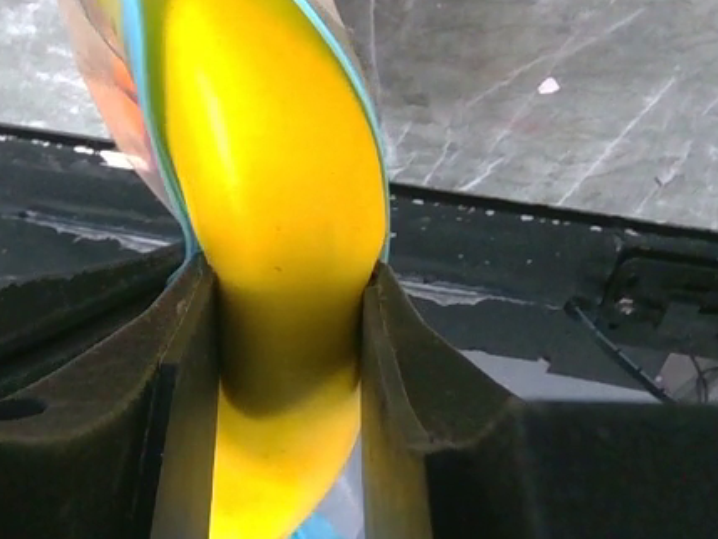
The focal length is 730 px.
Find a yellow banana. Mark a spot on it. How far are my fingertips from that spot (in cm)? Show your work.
Where the fingertips would meet: pixel (296, 265), depth ≈ 14.9 cm
Yellow banana: pixel (273, 153), depth ≈ 11.8 cm
Forward = object depth − fingertip depth = 11.8 − 14.9 = -3.1 cm
Right of the fingertips ≈ -0.3 cm
Down from the fingertips ≈ -2.2 cm
Straight-line distance = √(forward² + right² + down²) = √((-3.1)² + (-0.3)² + (-2.2)²) = 3.8 cm
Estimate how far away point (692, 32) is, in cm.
33.3
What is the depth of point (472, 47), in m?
0.357
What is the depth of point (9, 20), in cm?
39.5
